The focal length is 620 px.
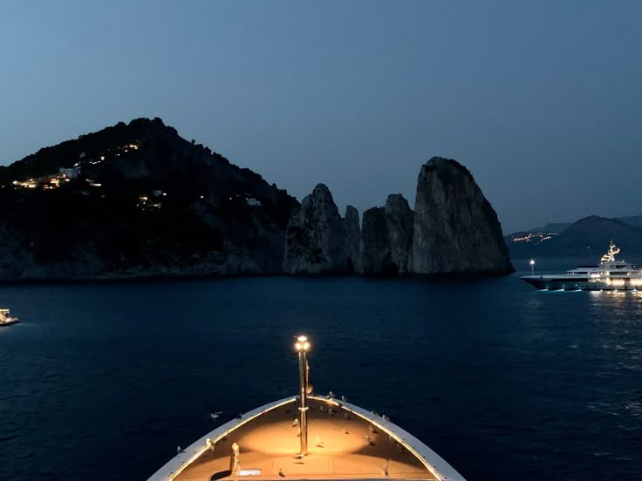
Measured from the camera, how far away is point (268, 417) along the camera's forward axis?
2281 centimetres

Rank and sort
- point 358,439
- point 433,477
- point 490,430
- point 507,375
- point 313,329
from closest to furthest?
point 433,477
point 358,439
point 490,430
point 507,375
point 313,329

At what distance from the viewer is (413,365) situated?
5091 cm

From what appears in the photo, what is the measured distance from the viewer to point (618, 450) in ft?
92.1

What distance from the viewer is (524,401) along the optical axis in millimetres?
37656

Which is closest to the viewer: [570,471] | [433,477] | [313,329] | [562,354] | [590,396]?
[433,477]

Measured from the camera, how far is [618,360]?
50906 mm

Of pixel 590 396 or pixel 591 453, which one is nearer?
pixel 591 453

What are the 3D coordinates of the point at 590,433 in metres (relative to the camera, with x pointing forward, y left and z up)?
(30.77, -13.45, -9.66)

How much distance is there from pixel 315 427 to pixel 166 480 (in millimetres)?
6255

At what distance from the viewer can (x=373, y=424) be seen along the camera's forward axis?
69.9 ft

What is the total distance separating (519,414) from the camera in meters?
34.5

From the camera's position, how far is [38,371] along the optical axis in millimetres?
50594

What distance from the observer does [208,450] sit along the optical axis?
18.8m

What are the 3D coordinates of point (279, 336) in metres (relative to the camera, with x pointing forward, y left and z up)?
(71.56, 4.82, -11.21)

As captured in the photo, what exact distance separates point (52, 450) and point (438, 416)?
66.0ft

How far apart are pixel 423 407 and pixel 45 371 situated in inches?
1261

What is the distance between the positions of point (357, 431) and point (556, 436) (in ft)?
47.6

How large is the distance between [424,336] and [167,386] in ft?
111

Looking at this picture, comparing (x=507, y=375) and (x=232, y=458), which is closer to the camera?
(x=232, y=458)

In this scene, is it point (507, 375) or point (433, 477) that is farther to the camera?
point (507, 375)

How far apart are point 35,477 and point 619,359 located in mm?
44775

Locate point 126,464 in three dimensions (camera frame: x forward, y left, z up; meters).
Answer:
(27.05, 8.57, -9.87)
